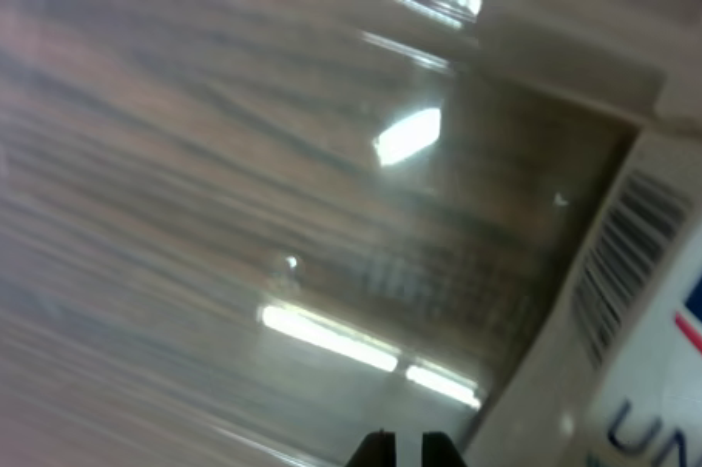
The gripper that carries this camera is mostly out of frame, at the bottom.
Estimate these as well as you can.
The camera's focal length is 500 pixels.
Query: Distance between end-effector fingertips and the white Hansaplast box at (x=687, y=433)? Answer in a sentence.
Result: The distance from the fingertips to the white Hansaplast box at (x=687, y=433) is 4.9 cm.
